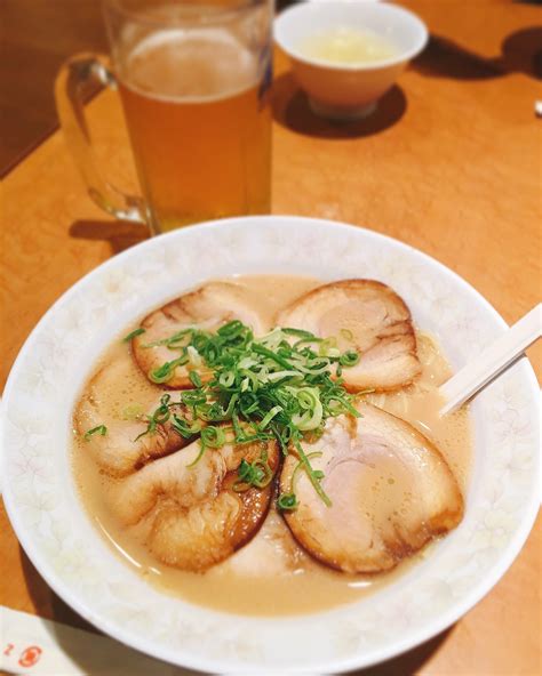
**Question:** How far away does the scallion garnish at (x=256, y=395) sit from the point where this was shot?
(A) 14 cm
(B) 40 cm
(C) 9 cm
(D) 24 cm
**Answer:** (B) 40 cm

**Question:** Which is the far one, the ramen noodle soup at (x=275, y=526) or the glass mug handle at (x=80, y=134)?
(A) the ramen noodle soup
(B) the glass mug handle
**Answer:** (B) the glass mug handle

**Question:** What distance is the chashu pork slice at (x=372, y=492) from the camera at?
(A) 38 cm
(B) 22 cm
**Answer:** (A) 38 cm

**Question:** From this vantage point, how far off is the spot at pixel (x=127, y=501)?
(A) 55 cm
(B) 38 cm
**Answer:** (B) 38 cm

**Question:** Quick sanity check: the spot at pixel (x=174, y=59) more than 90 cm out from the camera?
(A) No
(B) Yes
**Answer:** (A) No

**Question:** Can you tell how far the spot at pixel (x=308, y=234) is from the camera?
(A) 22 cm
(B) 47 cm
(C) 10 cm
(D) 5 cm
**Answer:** (B) 47 cm

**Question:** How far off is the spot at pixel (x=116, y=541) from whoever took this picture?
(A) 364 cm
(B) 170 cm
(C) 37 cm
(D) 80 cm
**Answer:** (C) 37 cm

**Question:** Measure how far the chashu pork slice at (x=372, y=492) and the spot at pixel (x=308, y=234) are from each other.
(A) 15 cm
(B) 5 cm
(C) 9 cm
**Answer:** (A) 15 cm

